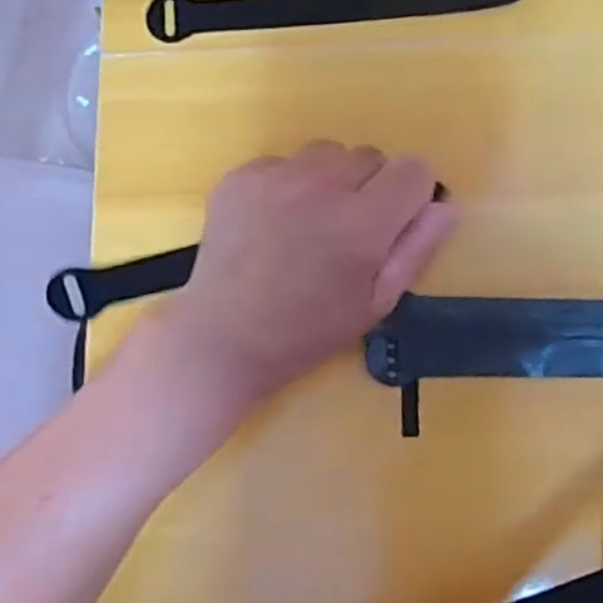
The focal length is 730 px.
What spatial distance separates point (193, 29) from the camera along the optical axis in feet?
1.31

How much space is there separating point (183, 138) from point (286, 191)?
10.9 centimetres

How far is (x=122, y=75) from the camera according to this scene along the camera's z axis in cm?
39.8

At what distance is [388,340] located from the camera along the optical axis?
36.4 cm

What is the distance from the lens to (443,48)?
0.39 metres

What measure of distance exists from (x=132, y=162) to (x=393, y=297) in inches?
6.12

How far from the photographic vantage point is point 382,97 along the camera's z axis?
40.4 cm

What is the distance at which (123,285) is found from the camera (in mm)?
393

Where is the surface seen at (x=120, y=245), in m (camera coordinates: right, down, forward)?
(-0.085, -0.031, 0.391)

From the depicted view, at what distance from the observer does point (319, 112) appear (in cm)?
40.2

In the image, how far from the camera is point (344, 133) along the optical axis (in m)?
0.41

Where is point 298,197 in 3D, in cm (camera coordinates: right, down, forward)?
(0.2, -4.4, 30.5)

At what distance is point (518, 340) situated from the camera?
1.168ft

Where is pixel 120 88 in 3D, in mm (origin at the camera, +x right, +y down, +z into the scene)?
(-90, -114, 398)
